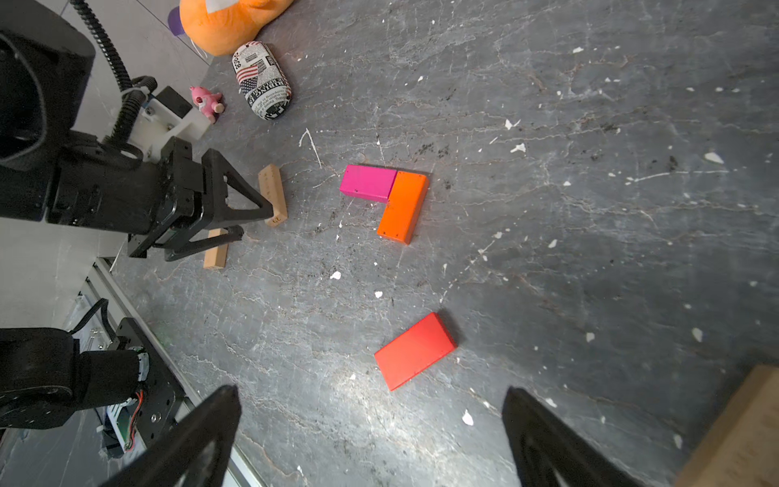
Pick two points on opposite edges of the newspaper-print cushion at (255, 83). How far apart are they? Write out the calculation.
Actual size ≈ 6.6 cm
Opposite edges: (240, 92), (281, 69)
Size in pixels = √((281 − 240)² + (92 − 69)²) = 47 px
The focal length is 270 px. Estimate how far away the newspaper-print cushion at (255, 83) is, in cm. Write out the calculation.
Depth = focal length × actual size / size in pixels = 270 × 6.6 / 47 = 37.9 cm
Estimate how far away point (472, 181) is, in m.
0.24
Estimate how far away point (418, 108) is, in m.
0.28
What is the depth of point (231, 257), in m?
0.36
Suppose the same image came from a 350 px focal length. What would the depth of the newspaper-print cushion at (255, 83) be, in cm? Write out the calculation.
Depth = focal length × actual size / size in pixels = 350 × 6.6 / 47 = 49.1 cm
